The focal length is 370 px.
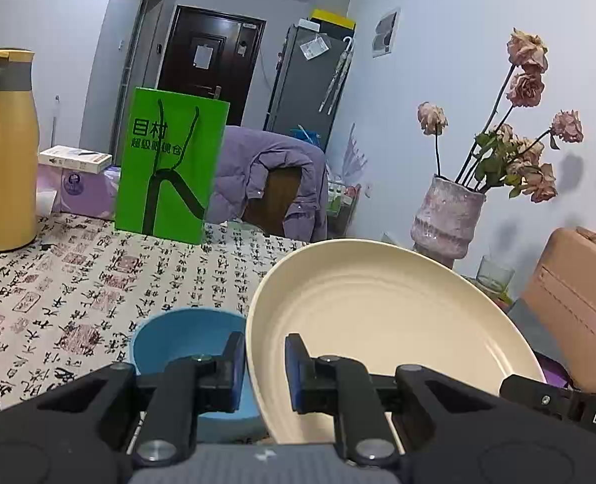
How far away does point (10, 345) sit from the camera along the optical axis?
0.308m

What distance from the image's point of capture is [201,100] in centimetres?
62.3

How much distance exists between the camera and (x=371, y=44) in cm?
255.7

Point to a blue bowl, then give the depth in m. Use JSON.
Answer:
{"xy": [184, 342], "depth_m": 0.368}

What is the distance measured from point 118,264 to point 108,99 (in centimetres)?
309.5

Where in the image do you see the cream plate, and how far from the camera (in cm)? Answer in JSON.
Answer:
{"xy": [384, 332], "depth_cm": 21.9}

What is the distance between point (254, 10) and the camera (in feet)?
14.086

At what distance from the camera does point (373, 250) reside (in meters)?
0.247

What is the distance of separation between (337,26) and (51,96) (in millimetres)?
2560

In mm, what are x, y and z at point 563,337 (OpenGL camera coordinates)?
(529, -182, -582)

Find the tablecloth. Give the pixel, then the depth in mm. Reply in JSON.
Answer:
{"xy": [19, 297], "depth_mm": 385}

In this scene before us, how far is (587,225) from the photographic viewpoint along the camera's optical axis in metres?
0.713

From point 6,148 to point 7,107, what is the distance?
6.3cm

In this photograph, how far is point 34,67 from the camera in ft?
7.151

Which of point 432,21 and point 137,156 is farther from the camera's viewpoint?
point 432,21

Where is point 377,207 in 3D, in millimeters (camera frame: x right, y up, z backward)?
(446, 192, -2047)

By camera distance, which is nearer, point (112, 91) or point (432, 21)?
point (432, 21)

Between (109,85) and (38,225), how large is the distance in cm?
291.3

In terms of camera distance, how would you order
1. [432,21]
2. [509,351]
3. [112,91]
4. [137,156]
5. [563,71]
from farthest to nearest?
[112,91], [432,21], [563,71], [137,156], [509,351]

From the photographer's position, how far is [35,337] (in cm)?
34.1
